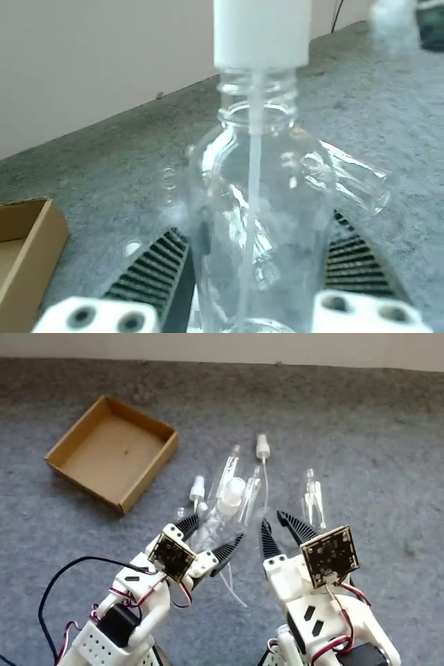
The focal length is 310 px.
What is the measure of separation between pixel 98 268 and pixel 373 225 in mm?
224

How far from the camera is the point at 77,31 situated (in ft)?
1.279

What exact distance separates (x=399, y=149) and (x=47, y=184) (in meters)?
0.381

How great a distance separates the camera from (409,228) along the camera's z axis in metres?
0.246

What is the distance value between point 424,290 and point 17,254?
0.318 metres

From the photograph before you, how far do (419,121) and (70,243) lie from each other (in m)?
0.386

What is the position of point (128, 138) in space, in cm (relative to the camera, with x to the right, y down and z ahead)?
(-12.1, -3.6, 40.7)

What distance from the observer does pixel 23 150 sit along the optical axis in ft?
1.368

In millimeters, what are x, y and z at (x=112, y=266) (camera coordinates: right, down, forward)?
(-88, 81, 253)

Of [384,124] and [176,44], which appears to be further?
[176,44]

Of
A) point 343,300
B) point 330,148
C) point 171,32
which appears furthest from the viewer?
point 171,32

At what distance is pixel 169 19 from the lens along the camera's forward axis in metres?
0.444

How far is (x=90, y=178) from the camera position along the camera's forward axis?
0.351m

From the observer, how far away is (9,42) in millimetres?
357

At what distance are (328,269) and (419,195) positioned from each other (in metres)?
0.232

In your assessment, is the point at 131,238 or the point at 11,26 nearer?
the point at 131,238

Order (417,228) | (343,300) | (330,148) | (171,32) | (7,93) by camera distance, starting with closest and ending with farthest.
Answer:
(343,300) < (417,228) < (330,148) < (7,93) < (171,32)

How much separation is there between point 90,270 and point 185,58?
13.62 inches

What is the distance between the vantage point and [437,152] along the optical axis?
311mm

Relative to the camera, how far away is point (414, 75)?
44.4 centimetres

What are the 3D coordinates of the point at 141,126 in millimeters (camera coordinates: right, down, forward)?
(-109, -54, 426)

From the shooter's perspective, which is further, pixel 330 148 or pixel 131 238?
pixel 330 148

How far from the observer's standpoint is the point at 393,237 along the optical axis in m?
0.241
